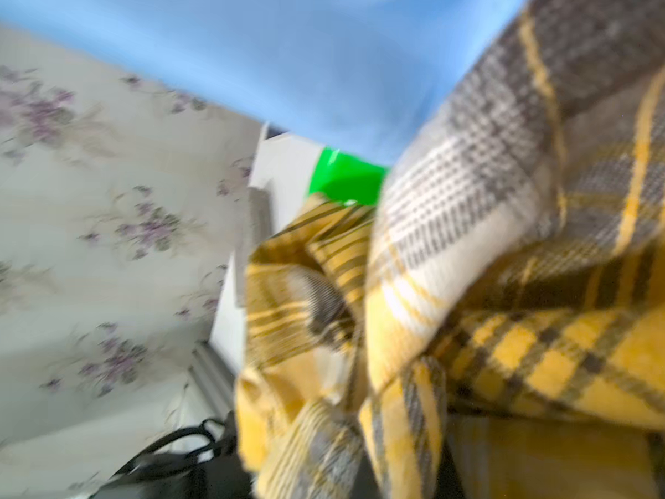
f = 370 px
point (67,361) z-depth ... 673 mm
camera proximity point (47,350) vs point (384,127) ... point (384,127)
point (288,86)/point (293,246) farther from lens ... point (293,246)
